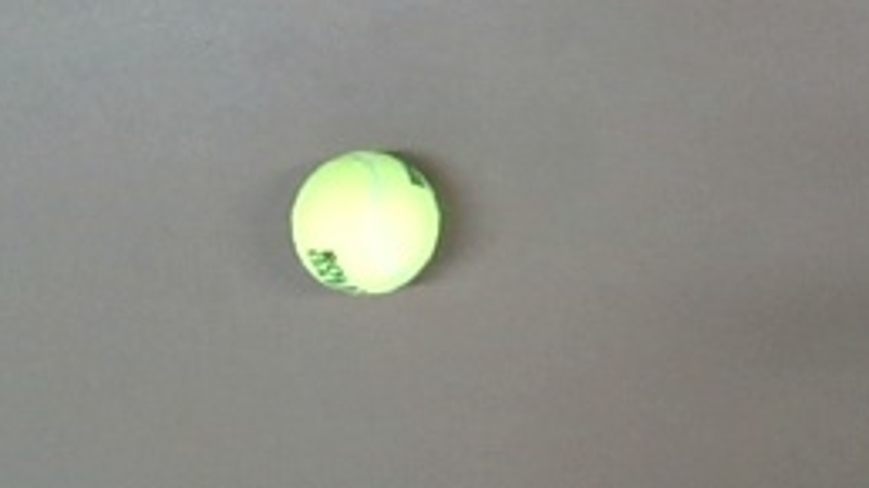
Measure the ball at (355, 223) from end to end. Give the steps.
Real size ≈ 6.6 cm
Endpoints: (294, 223), (439, 223)
Size in the image = 439 - 294 = 145 px
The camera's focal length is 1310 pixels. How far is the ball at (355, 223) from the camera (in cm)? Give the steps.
Depth = focal length · real size / size in the image = 1310 · 6.6 / 145 = 59.6 cm
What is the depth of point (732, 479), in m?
0.66
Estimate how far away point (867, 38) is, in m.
0.64
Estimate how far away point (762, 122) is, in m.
0.65
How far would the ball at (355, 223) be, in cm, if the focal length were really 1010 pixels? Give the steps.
Depth = focal length · real size / size in the image = 1010 · 6.6 / 145 = 46.0 cm
